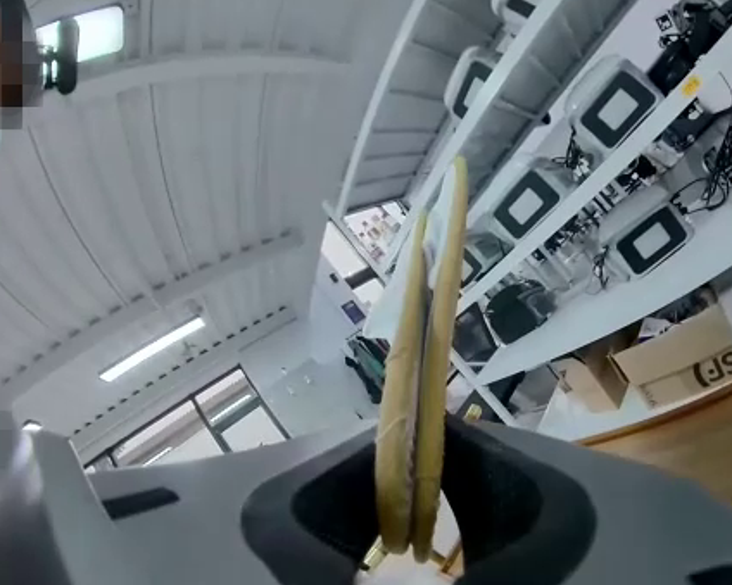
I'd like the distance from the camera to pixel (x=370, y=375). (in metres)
The depth is 4.138 metres.
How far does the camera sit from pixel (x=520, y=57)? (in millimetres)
The camera is 499 millimetres from pixel (x=520, y=57).
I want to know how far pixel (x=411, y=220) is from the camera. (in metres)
I'd say 1.092 metres.
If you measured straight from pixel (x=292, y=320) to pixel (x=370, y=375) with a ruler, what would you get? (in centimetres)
Close to 165.5 centimetres.
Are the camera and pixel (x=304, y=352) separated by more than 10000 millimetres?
no
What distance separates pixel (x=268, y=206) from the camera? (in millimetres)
Estimated at 2529 millimetres.
